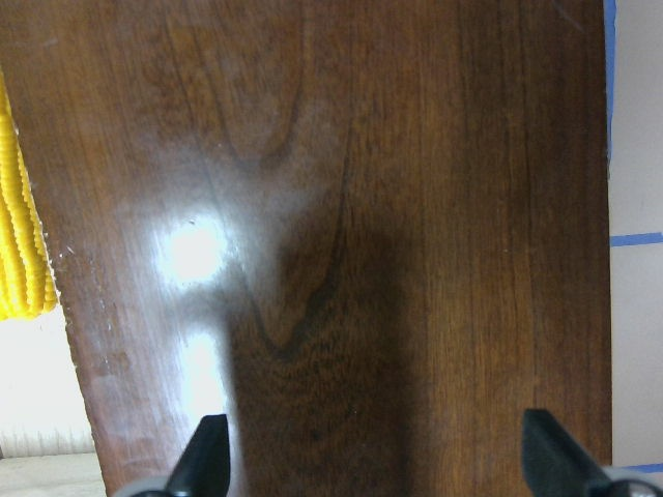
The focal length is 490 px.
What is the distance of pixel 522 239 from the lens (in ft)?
0.667

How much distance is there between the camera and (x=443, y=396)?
22.2 cm

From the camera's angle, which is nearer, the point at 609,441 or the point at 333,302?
the point at 333,302

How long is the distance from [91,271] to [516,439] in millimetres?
206

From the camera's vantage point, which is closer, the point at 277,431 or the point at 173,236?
the point at 173,236

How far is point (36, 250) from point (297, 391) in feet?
0.508

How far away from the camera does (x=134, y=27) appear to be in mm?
178

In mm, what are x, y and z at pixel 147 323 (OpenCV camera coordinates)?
(-83, 33, 208)

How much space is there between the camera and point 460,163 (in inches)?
7.64

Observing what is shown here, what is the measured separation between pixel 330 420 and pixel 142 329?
94mm

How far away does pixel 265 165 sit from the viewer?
0.630 feet

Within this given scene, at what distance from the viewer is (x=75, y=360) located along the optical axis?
21.3 cm

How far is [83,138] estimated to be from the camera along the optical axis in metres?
0.188

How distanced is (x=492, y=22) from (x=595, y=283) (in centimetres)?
11.7

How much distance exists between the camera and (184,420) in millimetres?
221

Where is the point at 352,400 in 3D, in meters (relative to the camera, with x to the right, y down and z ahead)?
(0.006, 0.069, 0.221)

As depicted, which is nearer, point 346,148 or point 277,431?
point 346,148

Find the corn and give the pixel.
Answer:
[22,237]
